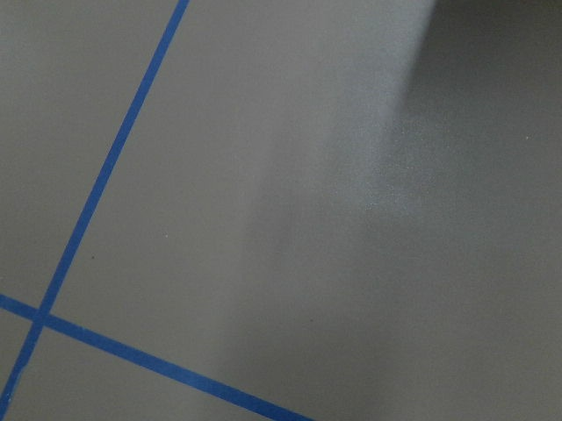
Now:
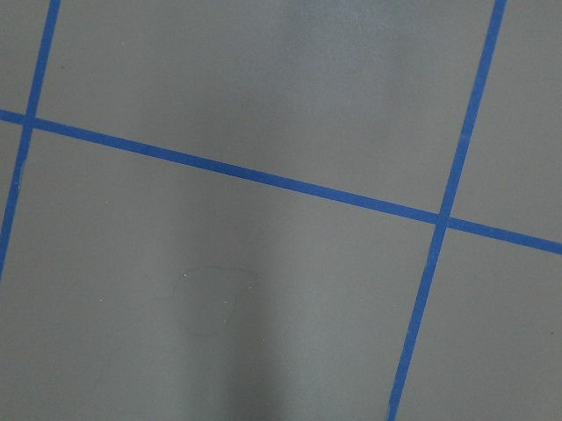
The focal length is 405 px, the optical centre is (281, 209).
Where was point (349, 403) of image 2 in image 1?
out of view
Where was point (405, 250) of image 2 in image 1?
out of view
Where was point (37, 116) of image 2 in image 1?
[51, 312]
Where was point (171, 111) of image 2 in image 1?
[211, 324]
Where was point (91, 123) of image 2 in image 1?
[112, 328]
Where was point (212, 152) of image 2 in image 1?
[256, 384]
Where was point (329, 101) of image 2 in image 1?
[415, 332]
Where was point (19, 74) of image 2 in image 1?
[43, 260]
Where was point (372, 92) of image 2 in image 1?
[473, 326]
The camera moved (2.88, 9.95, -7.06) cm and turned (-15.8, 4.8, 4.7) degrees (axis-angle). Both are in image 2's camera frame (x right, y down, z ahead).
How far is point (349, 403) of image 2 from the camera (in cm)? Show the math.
Same point in image 1: out of view, so can't triangulate
Depth: about 39.5 cm
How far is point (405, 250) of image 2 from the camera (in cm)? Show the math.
Same point in image 1: out of view, so can't triangulate
Depth: about 38.5 cm
